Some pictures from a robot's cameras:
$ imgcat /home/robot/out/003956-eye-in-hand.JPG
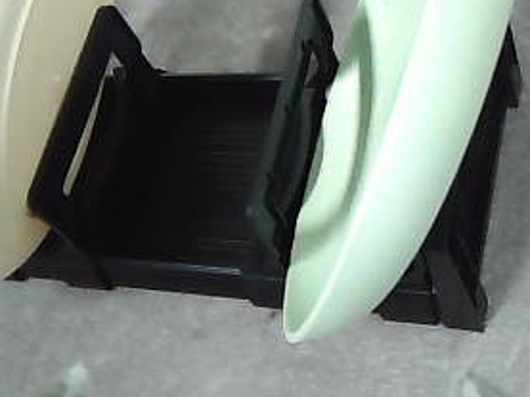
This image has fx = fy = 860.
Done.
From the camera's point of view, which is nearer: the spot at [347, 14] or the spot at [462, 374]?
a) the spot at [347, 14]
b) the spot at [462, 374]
b

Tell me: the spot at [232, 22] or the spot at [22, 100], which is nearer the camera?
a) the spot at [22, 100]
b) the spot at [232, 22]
a

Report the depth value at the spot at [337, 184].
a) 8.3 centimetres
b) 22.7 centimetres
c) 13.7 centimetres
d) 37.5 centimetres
d

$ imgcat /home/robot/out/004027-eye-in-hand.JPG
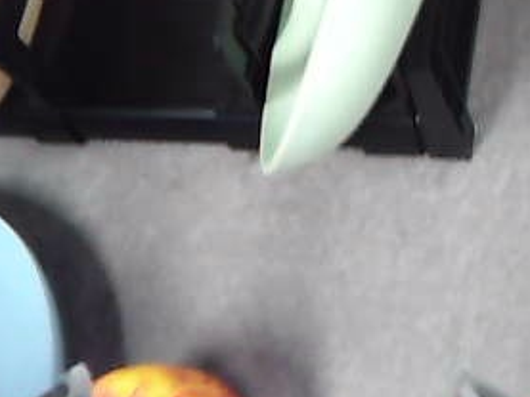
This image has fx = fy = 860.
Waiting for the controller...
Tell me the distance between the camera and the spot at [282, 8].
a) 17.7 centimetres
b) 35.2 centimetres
b

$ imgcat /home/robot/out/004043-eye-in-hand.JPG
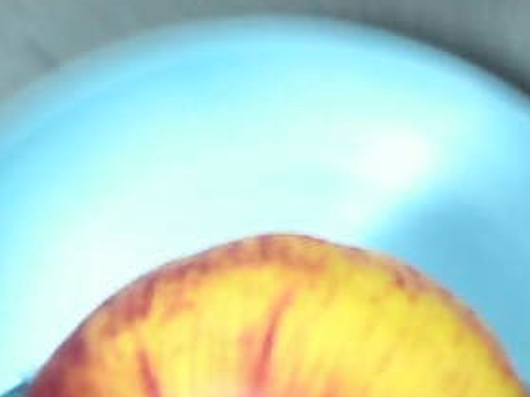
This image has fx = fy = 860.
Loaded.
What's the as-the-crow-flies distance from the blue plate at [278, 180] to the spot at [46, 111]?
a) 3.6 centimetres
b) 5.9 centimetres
b

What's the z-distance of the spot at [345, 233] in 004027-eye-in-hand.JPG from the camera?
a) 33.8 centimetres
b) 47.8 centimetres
a

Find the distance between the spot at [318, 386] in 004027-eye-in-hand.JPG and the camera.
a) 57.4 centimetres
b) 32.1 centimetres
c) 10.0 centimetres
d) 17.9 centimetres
b

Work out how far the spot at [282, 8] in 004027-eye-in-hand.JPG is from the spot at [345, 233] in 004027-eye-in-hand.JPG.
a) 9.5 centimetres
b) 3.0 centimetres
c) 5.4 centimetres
a

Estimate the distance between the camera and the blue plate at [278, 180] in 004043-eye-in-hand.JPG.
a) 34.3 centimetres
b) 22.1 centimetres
b

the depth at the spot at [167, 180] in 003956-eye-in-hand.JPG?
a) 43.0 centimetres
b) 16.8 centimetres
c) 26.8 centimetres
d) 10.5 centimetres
a

